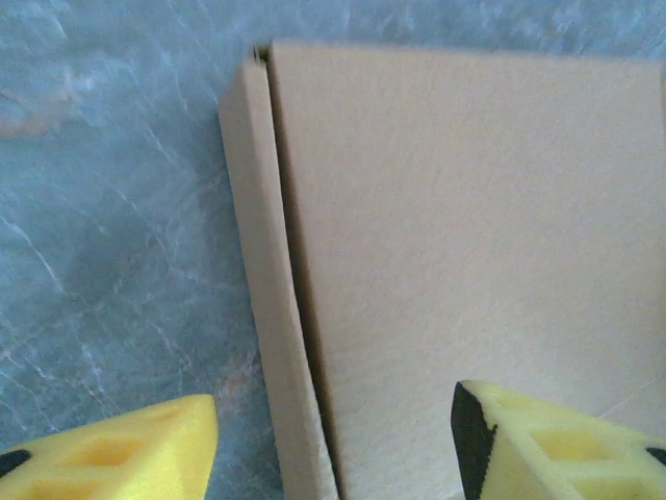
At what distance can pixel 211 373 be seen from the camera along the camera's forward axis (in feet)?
0.444

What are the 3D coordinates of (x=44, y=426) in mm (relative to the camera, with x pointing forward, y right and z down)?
(114, -80, 49)

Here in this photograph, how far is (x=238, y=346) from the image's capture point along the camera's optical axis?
139 mm

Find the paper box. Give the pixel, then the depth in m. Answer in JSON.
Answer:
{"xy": [468, 229], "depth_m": 0.127}

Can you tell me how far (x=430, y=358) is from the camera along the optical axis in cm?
12.0

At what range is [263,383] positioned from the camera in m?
0.144

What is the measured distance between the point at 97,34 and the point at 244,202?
0.065 metres

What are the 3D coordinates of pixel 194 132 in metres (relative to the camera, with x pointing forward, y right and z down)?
(0.132, -0.043, -0.038)

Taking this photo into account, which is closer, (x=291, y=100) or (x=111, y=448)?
(x=111, y=448)

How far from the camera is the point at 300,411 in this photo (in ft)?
0.358

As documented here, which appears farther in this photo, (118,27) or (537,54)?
(537,54)

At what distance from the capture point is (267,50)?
0.339ft

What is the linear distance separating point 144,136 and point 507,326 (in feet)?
0.425

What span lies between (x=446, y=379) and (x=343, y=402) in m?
0.035

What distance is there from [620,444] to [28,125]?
0.151 meters

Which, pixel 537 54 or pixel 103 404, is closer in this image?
pixel 103 404

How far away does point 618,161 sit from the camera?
6.48 inches

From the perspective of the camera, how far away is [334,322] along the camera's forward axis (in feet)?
0.352
